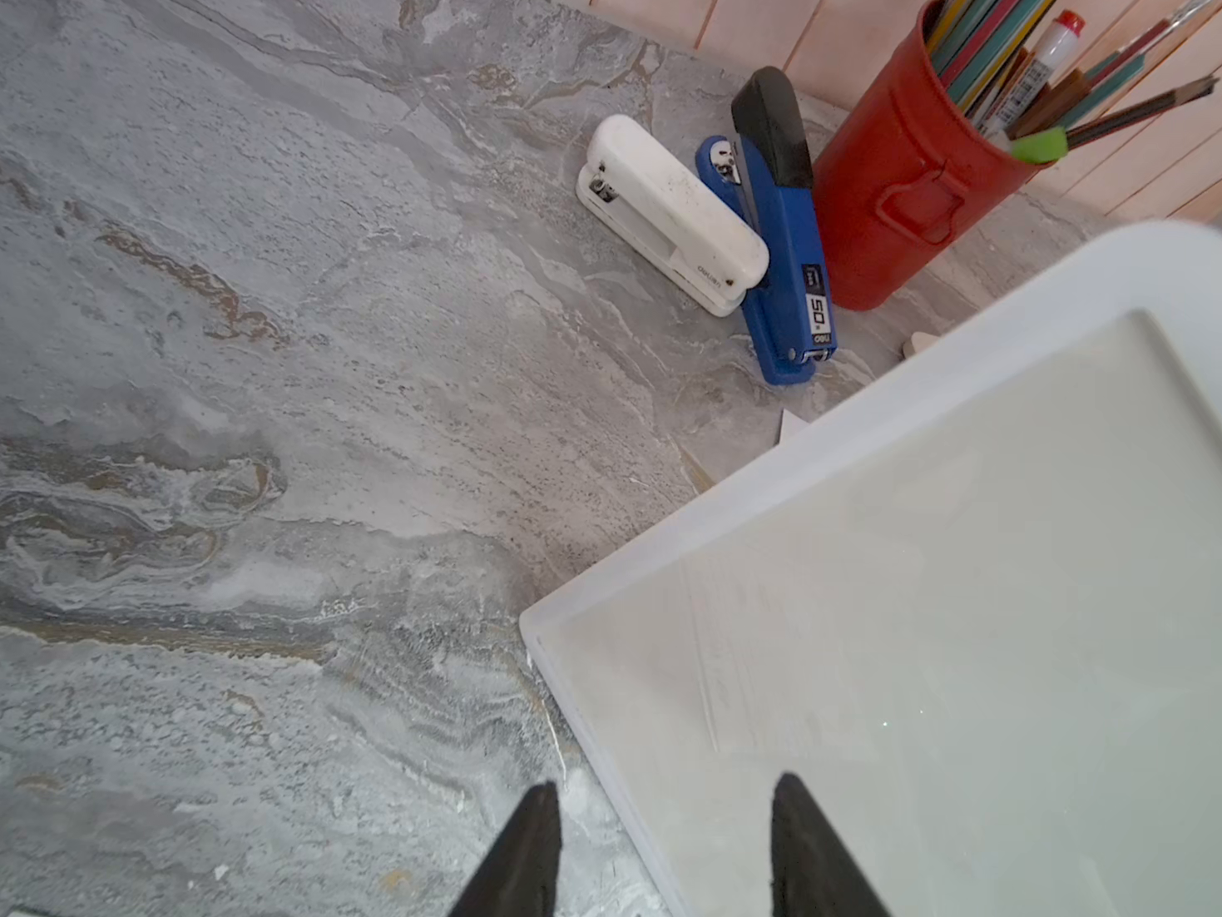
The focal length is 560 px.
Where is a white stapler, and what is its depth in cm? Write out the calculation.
Pixel: (637, 186)
Edge pixels: (589, 145), (751, 287)
Size in the image = √((751 - 589)² + (287 - 145)²) = 215 px
Real size ≈ 10.1 cm
Depth = focal length × real size / size in the image = 560 × 10.1 / 215 = 26.3 cm
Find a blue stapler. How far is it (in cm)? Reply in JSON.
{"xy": [754, 169], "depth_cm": 29.8}
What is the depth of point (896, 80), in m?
0.26
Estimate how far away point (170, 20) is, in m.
0.24
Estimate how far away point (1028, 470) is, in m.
0.10
